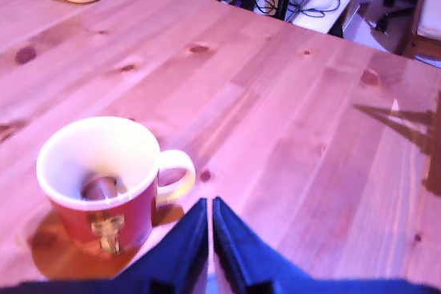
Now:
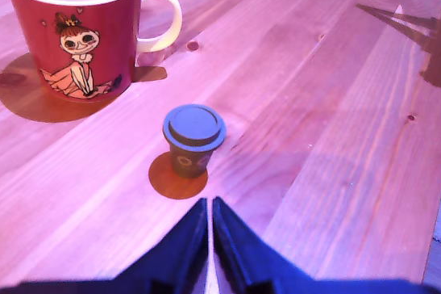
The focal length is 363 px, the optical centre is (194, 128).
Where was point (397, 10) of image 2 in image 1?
[393, 107]
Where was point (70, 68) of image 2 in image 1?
[99, 239]
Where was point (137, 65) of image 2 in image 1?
[157, 207]
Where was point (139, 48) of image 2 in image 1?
[157, 199]
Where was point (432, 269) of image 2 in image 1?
out of view
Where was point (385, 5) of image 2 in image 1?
[381, 101]
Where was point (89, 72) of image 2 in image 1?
[116, 239]
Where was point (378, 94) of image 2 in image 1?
[384, 212]
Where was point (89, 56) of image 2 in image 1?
[115, 230]
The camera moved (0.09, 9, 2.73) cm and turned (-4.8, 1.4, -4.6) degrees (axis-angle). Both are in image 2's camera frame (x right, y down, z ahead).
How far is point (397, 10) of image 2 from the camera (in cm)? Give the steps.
Same point in image 1: (393, 107)
Lens distortion: small
Corrected for the turn = (393, 107) rotated by (4.8, -1.4, 4.6) degrees = (385, 92)
Disparity in y = 92 - 10 = 82 px
Pixels from centre = 92 - 128 = -36 px
Depth = (focal length * move down - pixels from centre * move ahead) / disparity = (363 * 9 - (-36) * 2.73) / 82 = (3267 - (-98.28)) / 82 = 3365.28 / 82 = 41.0 cm
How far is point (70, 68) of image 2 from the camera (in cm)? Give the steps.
Same point in image 1: (99, 239)
Lens distortion: small
Corrected for the turn = (99, 239) rotated by (4.8, -1.4, 4.6) degrees = (84, 199)
Disparity in y = 199 - 68 = 131 px
Pixels from centre = 199 - 128 = 71 px
Depth = (focal length * move down - pixels from centre * move ahead) / disparity = (363 * 9 - 71 * 2.73) / 131 = (3267 - 193.83) / 131 = 3073.17 / 131 = 23.5 cm
